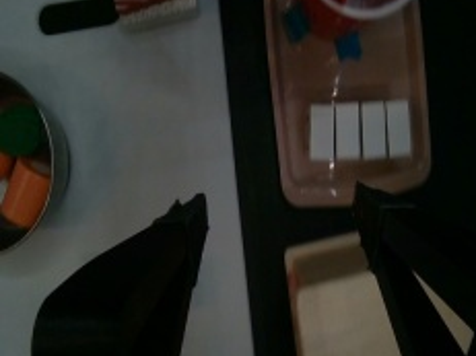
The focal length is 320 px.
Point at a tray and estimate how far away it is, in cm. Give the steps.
Location: (341, 182)
Edge pixels: (268, 60), (422, 47)
Size in the image = √((422 − 268)² + (60 − 47)²) = 155 px
True size ≈ 16.6 cm
Distance from the camera = focal length × true size ÷ size in the image = 320 × 16.6 ÷ 155 = 34.3 cm
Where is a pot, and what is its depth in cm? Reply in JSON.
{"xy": [17, 151], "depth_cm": 29.5}
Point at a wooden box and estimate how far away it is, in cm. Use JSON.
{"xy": [367, 346], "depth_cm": 22.9}
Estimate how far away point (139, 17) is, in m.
0.321
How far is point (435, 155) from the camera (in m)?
0.344
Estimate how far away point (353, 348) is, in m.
0.229
